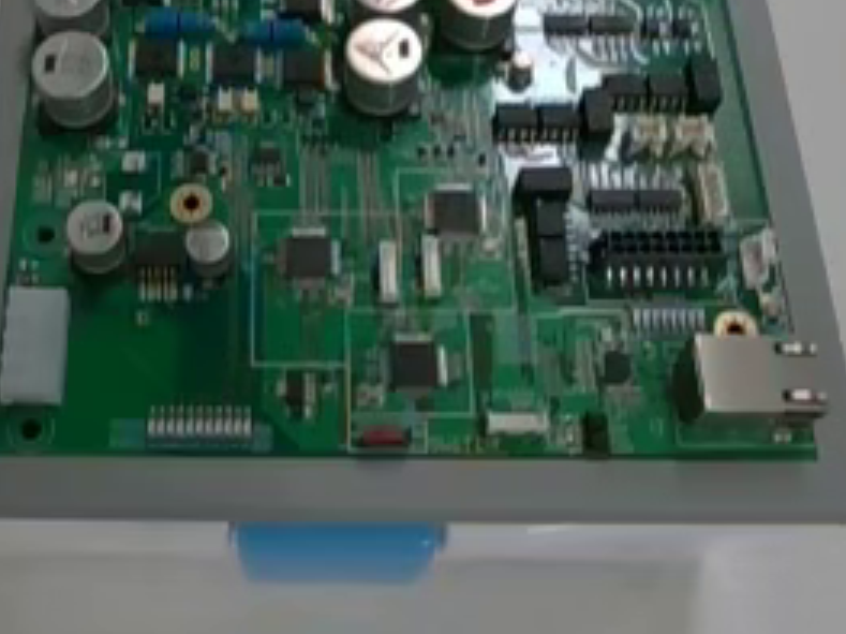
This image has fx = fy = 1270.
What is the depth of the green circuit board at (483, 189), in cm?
28.6
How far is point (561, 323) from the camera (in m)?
0.271
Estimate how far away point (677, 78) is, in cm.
29.4
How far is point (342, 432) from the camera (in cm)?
26.1
